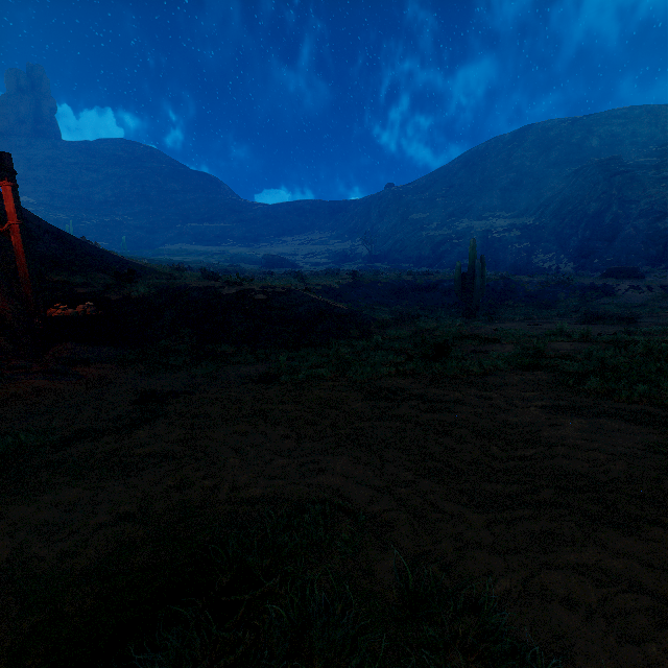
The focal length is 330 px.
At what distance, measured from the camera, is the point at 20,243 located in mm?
8008

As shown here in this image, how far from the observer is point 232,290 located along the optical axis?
36.7 ft

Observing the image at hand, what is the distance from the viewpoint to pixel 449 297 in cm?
2433

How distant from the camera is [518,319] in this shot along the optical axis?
634 inches

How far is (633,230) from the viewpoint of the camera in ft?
121

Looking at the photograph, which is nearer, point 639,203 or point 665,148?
point 639,203

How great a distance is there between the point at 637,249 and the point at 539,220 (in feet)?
56.2

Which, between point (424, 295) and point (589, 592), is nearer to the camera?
point (589, 592)

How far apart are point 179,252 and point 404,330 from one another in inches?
2812

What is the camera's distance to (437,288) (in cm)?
2533

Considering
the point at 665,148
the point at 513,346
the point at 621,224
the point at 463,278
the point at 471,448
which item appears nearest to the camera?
the point at 471,448

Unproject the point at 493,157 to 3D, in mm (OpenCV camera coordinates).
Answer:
(37053, -41183, 77750)

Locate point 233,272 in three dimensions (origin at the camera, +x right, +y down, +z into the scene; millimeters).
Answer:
(-10913, -6616, 36188)

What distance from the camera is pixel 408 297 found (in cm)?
2409

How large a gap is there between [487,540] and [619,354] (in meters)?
5.93

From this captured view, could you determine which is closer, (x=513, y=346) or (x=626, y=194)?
(x=513, y=346)

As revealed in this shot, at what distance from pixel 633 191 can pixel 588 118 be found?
40168mm

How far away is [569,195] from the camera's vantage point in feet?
163

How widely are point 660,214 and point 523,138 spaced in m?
51.9

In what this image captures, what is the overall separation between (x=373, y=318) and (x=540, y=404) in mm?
10239

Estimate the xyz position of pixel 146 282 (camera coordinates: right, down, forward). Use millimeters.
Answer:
(-6240, -1721, 11125)

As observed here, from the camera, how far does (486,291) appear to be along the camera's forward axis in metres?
24.7

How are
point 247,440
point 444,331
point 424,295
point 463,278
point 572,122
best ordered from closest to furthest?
point 247,440, point 444,331, point 463,278, point 424,295, point 572,122
